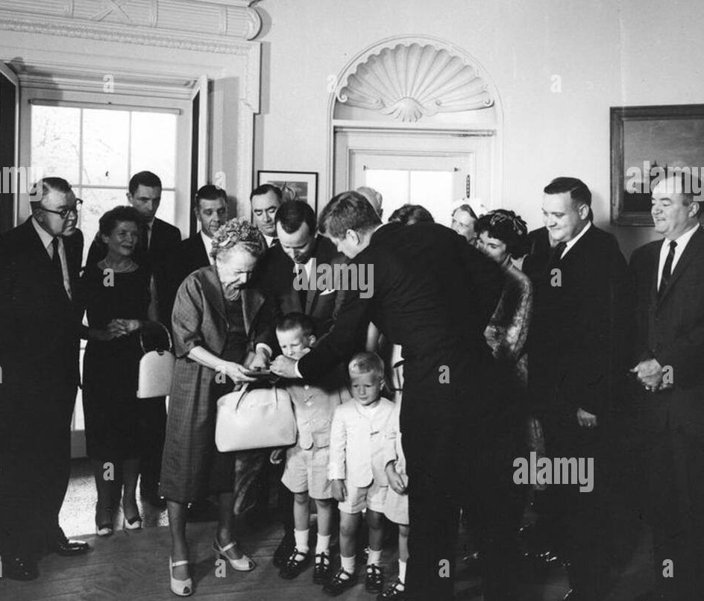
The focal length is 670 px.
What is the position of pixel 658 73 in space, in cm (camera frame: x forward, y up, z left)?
(463, 153, -206)

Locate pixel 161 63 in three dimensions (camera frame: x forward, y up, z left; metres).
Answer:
(4.18, 1.48, 1.19)

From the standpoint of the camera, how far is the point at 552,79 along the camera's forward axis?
4.61 m

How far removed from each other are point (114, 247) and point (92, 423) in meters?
0.91

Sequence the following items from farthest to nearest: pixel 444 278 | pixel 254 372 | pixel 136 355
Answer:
pixel 136 355
pixel 254 372
pixel 444 278

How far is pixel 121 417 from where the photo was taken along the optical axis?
3445 mm

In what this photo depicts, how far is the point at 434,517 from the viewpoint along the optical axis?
2.35 metres

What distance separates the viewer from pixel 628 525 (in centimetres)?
367

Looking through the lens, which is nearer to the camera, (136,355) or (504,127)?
(136,355)

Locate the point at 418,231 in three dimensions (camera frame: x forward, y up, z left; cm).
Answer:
(241, 24, -24)

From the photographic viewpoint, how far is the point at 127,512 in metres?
3.54

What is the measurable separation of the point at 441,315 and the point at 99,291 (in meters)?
1.93

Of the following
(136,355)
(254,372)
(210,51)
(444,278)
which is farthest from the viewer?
(210,51)

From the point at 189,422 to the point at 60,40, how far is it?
2601 millimetres

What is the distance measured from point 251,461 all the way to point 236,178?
2.05 metres

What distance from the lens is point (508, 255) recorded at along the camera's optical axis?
3088mm

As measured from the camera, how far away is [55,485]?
3262mm

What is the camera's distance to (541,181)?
464 centimetres

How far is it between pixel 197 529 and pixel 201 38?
2.96 meters

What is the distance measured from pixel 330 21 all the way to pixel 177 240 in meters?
1.80

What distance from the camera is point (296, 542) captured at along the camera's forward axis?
3.15m

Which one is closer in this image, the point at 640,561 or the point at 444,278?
the point at 444,278

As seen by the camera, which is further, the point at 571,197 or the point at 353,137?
the point at 353,137
